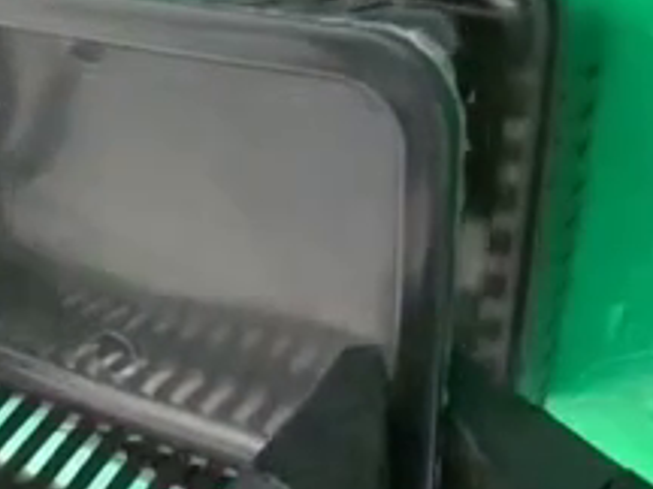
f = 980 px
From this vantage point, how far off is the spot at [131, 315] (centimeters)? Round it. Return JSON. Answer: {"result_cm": 20}
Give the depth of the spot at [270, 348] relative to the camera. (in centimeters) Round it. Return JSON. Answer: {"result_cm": 19}
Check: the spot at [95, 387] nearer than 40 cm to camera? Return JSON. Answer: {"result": true}
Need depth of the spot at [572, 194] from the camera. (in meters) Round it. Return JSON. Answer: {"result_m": 0.19}
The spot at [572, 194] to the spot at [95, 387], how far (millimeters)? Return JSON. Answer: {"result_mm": 108}
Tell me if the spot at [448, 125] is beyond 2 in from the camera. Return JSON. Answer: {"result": true}
